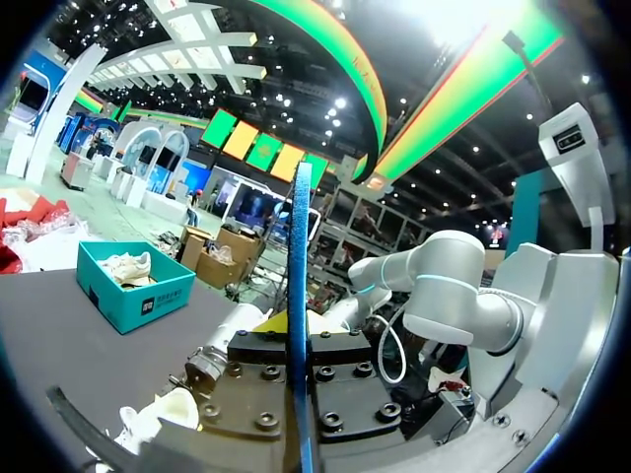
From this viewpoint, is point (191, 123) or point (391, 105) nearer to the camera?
point (391, 105)

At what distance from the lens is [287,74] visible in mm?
4502

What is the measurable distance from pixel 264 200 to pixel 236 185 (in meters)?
1.179

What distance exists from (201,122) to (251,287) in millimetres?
6766

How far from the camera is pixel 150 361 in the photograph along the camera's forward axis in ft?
1.091

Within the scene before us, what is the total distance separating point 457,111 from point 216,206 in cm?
719.5

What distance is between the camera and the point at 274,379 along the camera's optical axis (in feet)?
0.219

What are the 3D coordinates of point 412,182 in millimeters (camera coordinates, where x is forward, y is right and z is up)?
(6714, 3842, 1870)

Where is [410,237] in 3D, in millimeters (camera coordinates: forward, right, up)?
(2190, 1195, -41)

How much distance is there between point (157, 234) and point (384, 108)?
5881mm

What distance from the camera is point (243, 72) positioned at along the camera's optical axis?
4298 mm

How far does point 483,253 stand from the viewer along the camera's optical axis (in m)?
0.245

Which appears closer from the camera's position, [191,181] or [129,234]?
[129,234]

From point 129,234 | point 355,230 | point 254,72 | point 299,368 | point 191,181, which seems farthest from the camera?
point 191,181

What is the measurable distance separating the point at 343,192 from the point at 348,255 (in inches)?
27.29

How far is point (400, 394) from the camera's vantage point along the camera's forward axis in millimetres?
1552

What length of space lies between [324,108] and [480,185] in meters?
5.596

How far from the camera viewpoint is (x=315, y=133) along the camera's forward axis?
6808 mm

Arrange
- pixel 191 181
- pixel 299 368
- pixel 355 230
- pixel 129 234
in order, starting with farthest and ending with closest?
pixel 191 181, pixel 129 234, pixel 355 230, pixel 299 368

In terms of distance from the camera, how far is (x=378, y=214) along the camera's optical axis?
2204 mm

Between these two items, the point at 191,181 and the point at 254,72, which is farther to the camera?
the point at 191,181

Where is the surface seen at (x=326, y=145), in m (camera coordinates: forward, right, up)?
(7.135, 0.747, 3.255)

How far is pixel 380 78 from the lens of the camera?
375.9cm
